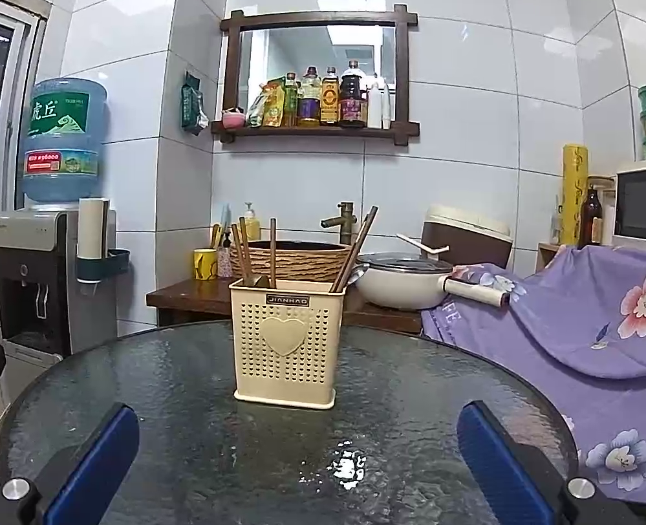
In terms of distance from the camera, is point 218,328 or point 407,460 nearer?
point 407,460

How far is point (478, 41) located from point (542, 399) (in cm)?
136.6

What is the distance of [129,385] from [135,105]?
3.188ft

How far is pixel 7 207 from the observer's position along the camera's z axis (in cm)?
102.7

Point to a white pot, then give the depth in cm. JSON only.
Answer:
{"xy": [401, 279], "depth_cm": 100.5}

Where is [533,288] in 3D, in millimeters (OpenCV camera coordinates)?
(580, 63, 982)

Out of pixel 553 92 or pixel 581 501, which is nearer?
pixel 581 501

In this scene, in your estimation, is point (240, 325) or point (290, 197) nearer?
point (240, 325)

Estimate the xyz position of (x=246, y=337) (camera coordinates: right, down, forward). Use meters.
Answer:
(-0.097, 0.094, 0.489)

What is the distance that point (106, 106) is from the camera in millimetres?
1125

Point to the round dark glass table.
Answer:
[284,486]

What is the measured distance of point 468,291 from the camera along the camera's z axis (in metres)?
0.951

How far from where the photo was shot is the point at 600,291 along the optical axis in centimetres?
83.8

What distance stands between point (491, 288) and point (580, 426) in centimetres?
41.1

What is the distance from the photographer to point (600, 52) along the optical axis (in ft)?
3.446

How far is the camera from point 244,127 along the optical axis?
139.5cm

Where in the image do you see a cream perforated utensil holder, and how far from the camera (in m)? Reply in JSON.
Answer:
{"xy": [288, 344], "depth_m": 0.484}

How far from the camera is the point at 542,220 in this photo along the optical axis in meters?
1.357

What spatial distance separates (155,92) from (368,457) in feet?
3.880

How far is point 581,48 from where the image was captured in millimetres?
1187
